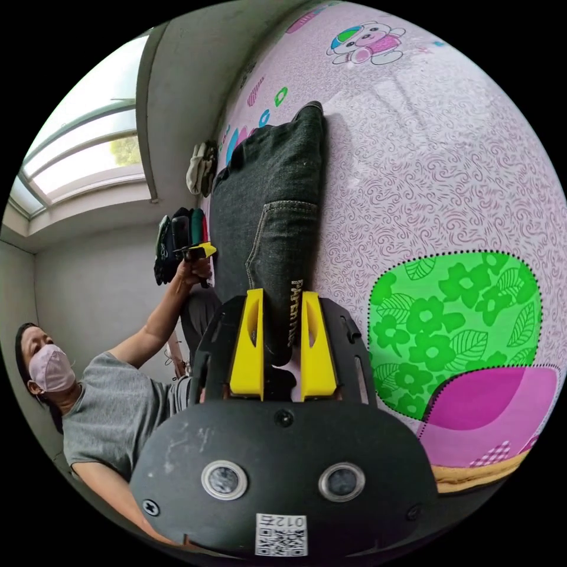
1. how far away is the spot at pixel column 386, row 239 from the camera in this shot
Measure in meters. Roughly is fine.
Depth: 0.10 metres.
2. In the actual world, the spot at pixel column 381, row 393 is how far from the spot at pixel column 386, row 239, in meters? Roughly is fine.
Best guess: 0.13 metres.
3. Estimate the camera's range to the spot at pixel column 401, row 300. Measure in meters. Roughly is fine.
About 0.10 metres from the camera.
4. What's the camera depth reading for the spot at pixel column 399, row 302, in meters? Roughly is fine.
Roughly 0.10 metres.
5. The spot at pixel column 360, row 305 to the spot at pixel column 183, row 178, how far, in meters? Roughly is fine.
About 1.51 metres, straight-line.
